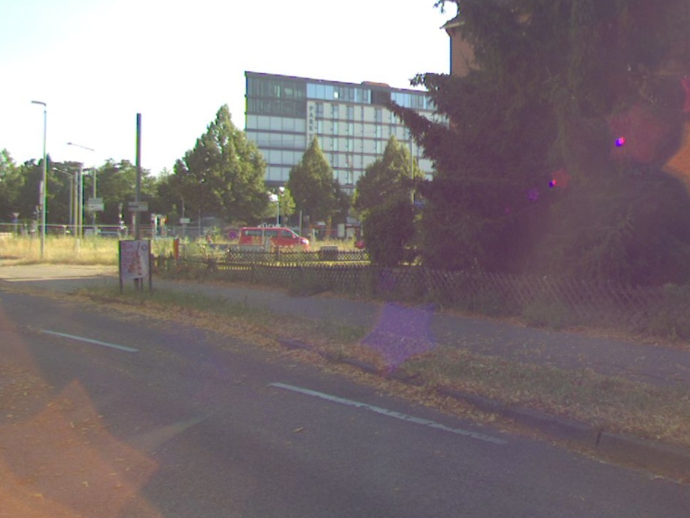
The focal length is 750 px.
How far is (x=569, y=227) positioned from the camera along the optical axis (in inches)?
551

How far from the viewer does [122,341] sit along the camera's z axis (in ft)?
37.2

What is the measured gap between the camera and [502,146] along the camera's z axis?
50.9ft

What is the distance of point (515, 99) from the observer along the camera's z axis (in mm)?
15178

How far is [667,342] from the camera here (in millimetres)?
9257

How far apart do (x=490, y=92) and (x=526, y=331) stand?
21.8 ft

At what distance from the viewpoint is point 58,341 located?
448 inches

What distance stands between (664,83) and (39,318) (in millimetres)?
13154

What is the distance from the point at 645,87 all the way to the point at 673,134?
2.02 m

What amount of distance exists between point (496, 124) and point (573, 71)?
3.07m

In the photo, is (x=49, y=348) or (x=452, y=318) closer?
(x=49, y=348)

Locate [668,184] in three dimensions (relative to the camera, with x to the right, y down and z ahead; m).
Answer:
(6.46, -1.43, 14.20)

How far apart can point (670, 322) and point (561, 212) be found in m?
5.14

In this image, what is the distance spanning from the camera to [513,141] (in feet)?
51.9

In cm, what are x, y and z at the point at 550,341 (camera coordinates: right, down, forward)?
(281, 111, 1002)

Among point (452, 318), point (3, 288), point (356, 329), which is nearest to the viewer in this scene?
point (356, 329)

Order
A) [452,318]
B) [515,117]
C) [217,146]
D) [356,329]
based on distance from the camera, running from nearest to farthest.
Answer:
1. [356,329]
2. [452,318]
3. [515,117]
4. [217,146]

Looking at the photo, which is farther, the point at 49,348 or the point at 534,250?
the point at 534,250

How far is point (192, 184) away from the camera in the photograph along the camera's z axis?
8111cm

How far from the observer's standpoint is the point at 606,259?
11320mm

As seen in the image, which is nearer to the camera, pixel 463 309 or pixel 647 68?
pixel 463 309

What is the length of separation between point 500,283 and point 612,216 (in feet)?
8.97

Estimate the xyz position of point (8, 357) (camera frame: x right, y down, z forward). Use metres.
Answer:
(-3.98, 1.13, 9.94)
